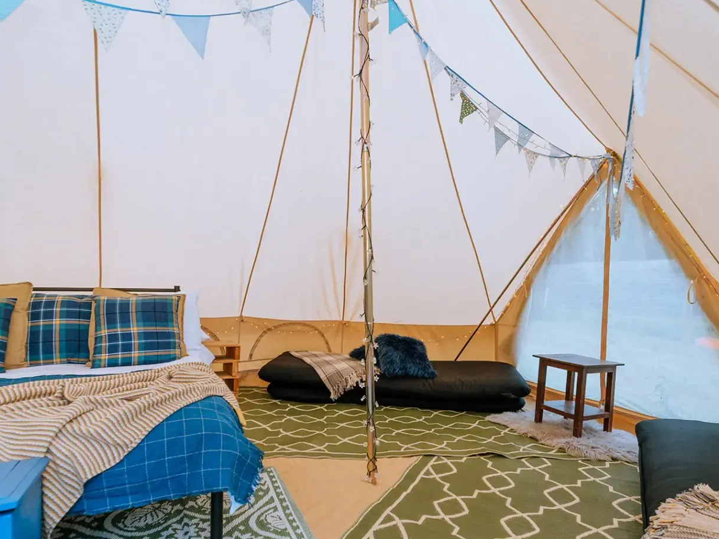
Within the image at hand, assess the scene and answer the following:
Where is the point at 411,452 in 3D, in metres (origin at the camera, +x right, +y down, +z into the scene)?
(0.31, 1.11, 2.88)

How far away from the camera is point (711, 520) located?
142 centimetres

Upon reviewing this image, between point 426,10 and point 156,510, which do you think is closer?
point 156,510

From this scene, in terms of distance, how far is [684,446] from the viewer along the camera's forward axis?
205 centimetres

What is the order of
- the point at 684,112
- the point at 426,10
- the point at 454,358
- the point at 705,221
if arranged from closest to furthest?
the point at 684,112 < the point at 705,221 < the point at 426,10 < the point at 454,358

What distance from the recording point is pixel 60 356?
286 centimetres

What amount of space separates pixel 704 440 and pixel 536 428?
4.32 ft

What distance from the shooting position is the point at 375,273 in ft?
14.5

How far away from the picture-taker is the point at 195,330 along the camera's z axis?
11.3 feet

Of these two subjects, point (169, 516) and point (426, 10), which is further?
point (426, 10)

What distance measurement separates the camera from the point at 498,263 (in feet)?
14.4

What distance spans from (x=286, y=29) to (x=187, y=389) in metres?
2.36

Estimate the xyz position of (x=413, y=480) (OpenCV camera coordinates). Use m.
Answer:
(0.28, 1.11, 2.49)

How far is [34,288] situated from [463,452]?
9.97 feet

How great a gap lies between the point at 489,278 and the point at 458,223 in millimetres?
658

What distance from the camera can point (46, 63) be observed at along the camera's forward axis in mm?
3043

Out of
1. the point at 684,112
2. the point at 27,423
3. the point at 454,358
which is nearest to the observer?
the point at 27,423

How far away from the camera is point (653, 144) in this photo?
226 centimetres

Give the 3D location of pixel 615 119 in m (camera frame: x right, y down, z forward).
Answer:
(1.34, -0.77, 2.58)

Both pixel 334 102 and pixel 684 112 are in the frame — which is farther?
pixel 334 102

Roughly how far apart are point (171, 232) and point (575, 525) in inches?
129

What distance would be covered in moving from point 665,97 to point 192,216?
10.2 feet

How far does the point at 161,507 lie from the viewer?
2.19 metres
